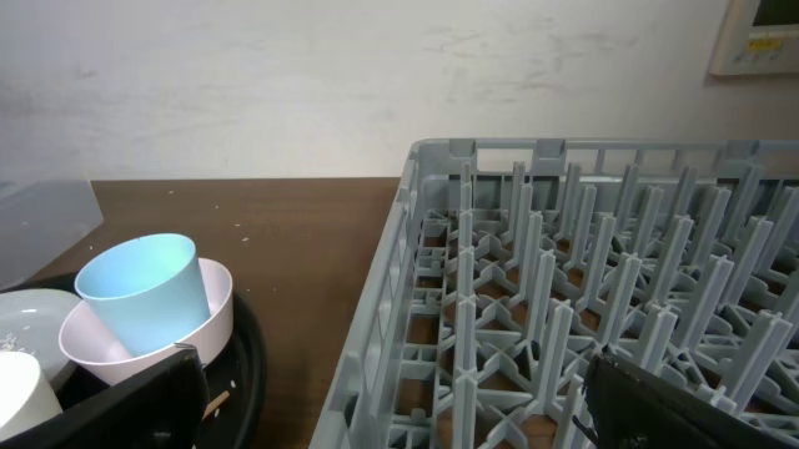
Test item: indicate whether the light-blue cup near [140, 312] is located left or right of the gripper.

Left.

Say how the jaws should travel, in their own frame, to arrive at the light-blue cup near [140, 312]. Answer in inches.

6.6 in left, 3.5 in down, 5.5 in forward.

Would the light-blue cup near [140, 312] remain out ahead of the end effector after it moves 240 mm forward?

No.

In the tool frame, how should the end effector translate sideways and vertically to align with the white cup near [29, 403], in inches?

7.1 in left, 3.6 in down.

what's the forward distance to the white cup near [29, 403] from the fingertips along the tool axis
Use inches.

Approx. 2.7 in.

